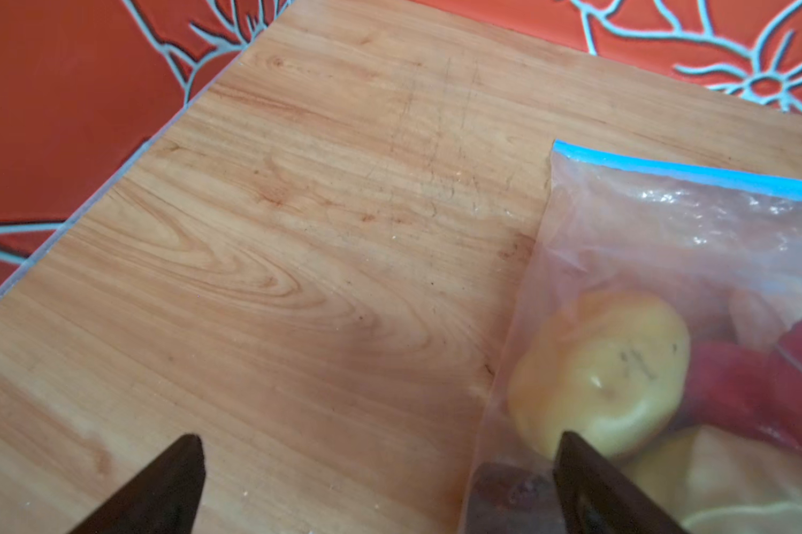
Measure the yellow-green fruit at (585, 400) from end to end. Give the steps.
True span ≈ 8.6 cm
Opposite edges: (543, 457), (661, 299)
Apparent span = √((661 − 543)² + (457 − 299)²) = 197 px
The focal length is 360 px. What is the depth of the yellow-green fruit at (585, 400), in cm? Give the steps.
Distance = focal length × true span ÷ apparent span = 360 × 8.6 ÷ 197 = 15.7 cm
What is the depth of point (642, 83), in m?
0.347
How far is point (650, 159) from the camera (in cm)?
28.6
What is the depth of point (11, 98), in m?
0.234
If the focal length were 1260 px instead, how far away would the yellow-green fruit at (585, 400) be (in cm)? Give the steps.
Distance = focal length × true span ÷ apparent span = 1260 × 8.6 ÷ 197 = 55.0 cm
